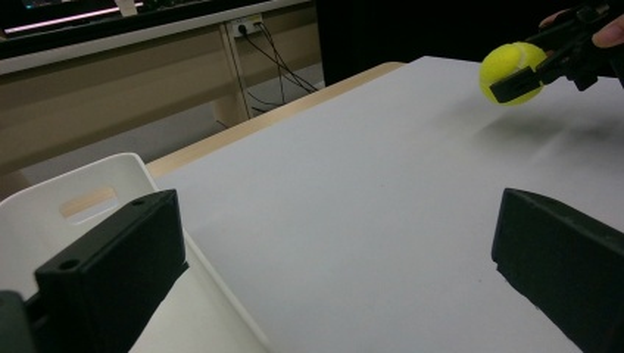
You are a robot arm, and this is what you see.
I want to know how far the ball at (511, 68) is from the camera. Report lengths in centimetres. The ball at (511, 68) sits about 32.8 centimetres away.
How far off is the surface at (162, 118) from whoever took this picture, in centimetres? Roughly 164.4 centimetres from the viewpoint.
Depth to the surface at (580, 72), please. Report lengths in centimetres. Its depth is about 29.2 centimetres.
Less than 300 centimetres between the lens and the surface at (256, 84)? yes
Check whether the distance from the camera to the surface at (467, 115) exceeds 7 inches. yes
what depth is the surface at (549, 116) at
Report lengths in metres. Approximately 0.415 metres.
